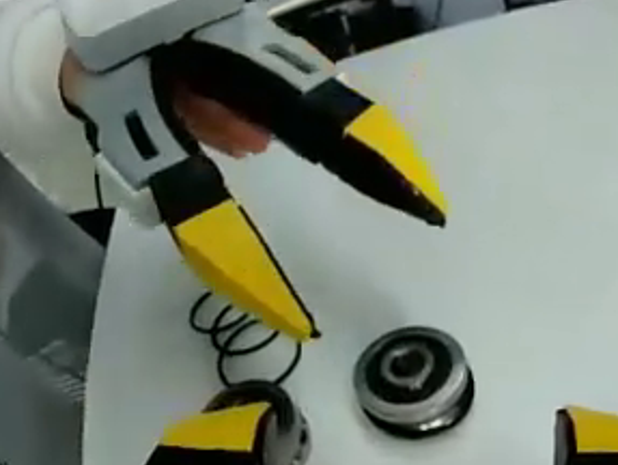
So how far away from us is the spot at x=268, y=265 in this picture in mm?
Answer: 136
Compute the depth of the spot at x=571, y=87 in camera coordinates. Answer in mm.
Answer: 346
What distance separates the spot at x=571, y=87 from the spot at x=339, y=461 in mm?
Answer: 367
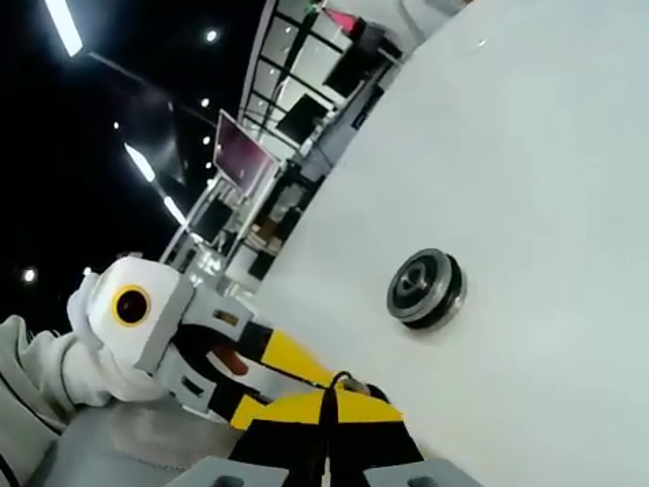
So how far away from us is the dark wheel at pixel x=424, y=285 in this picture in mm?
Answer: 131
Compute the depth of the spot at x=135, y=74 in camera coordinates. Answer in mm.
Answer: 495
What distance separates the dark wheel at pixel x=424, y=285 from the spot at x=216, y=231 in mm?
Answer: 3817
